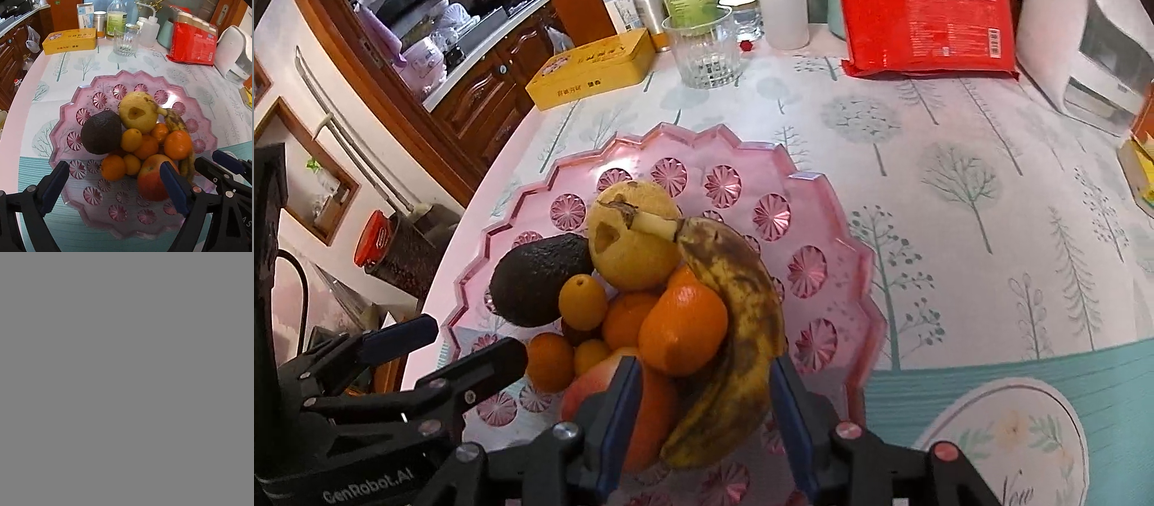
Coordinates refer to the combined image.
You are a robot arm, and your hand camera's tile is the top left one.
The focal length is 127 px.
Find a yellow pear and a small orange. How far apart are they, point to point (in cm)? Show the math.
Yellow pear: pixel (138, 115), depth ≈ 19.7 cm
Small orange: pixel (131, 139), depth ≈ 17.7 cm
Offset across the image ≈ 4.0 cm
Depth offset = 19.7 - 17.7 = 2.0 cm
Distance = √(offset across the image² + depth offset²) = √(4.0² + 2.0²) = 4.5 cm
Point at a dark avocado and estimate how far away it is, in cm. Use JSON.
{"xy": [101, 132], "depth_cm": 16.2}
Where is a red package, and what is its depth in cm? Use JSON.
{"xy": [192, 44], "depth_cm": 31.0}
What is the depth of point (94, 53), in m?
0.353
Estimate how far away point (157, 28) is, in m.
0.335
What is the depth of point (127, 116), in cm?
20.1
